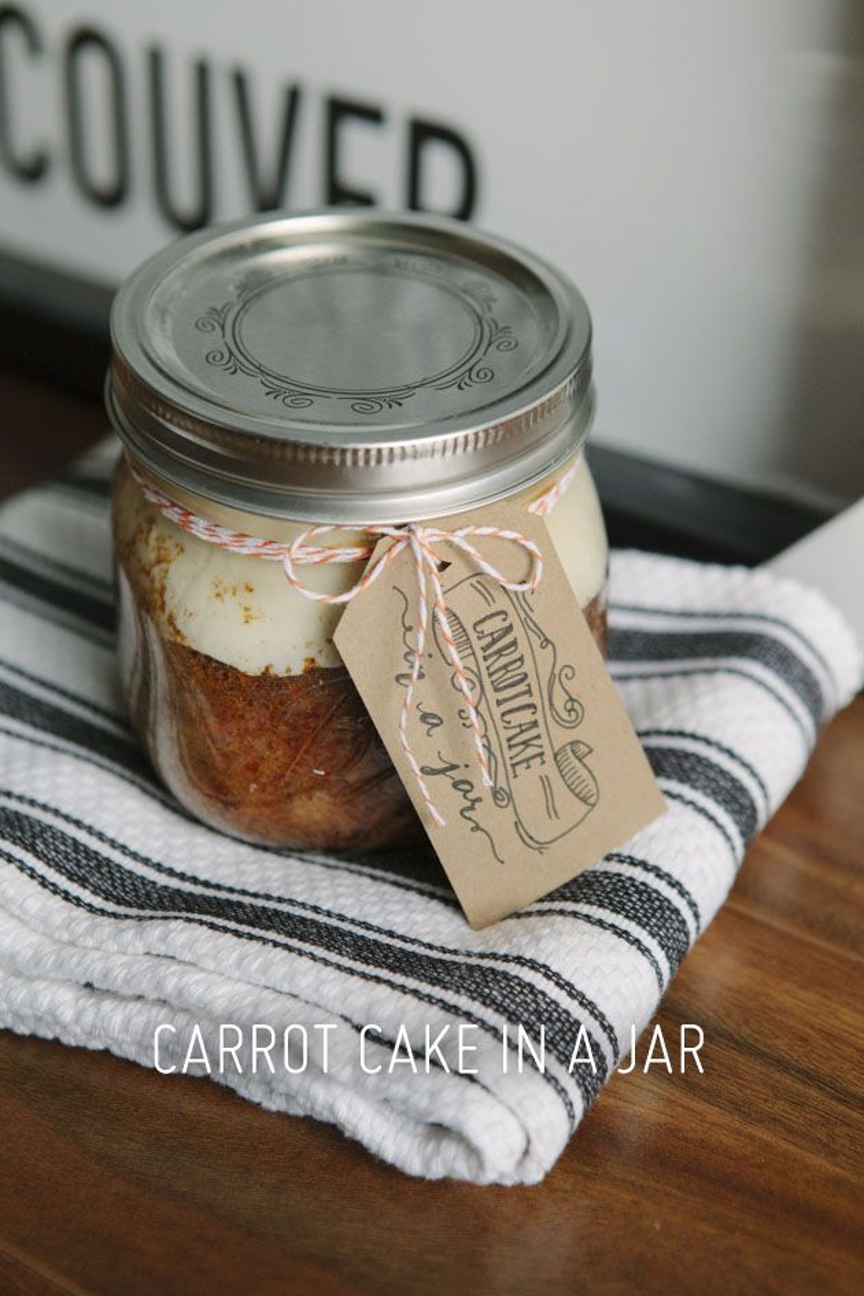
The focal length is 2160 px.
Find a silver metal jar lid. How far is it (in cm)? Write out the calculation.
Pixel: (350, 365)
Edges: (111, 361), (589, 373)
Apparent size = √((589 - 111)² + (373 - 361)²) = 478 px
Actual size ≈ 8.4 cm
Distance from the camera = focal length · actual size / apparent size = 2160 · 8.4 / 478 = 38.0 cm
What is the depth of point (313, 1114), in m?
0.371
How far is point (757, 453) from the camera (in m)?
0.507
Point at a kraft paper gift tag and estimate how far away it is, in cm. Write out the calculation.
Pixel: (516, 711)
Edges: (442, 525), (561, 879)
Apparent size = √((561 - 442)² + (879 - 525)²) = 373 px
Actual size ≈ 6.7 cm
Distance from the camera = focal length · actual size / apparent size = 2160 · 6.7 / 373 = 38.8 cm
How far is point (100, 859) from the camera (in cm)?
40.6
